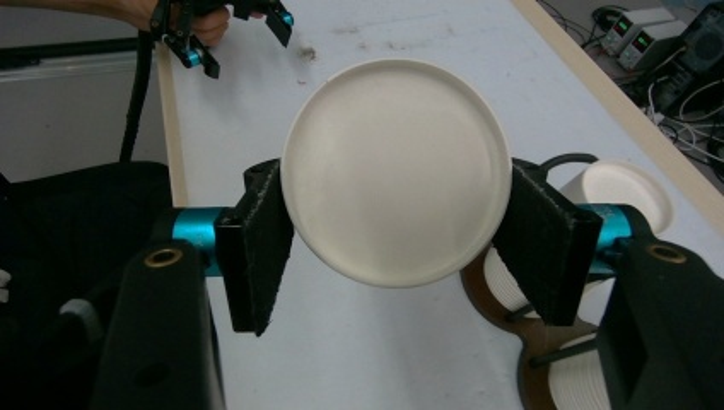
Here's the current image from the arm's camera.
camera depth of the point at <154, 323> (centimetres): 6
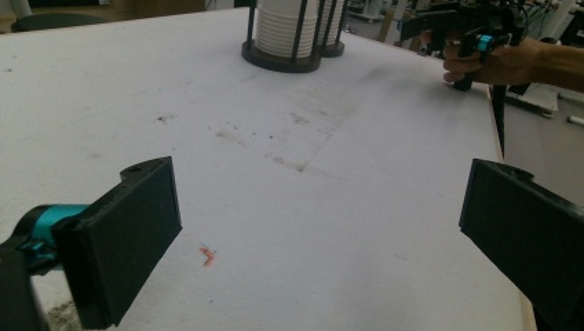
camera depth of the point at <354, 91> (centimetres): 36
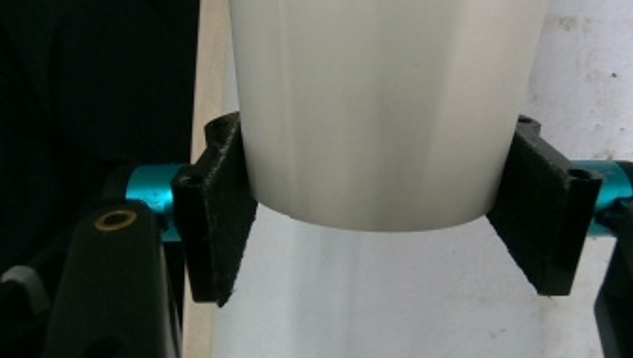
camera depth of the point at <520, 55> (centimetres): 6
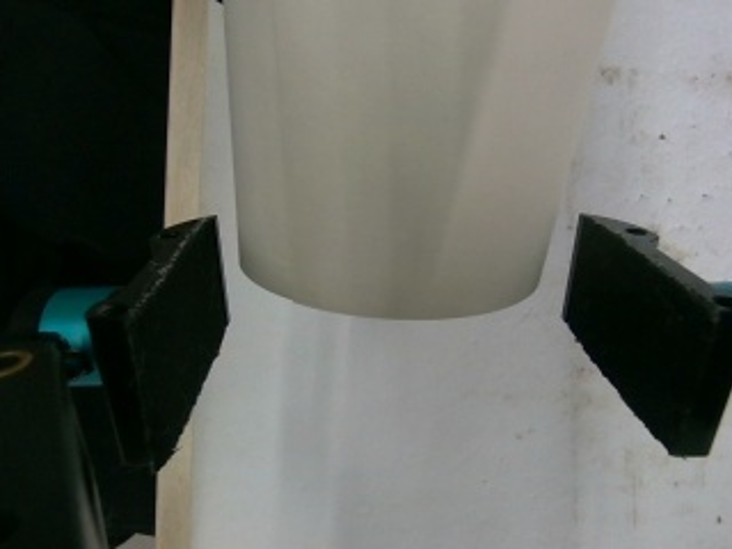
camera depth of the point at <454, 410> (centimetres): 19
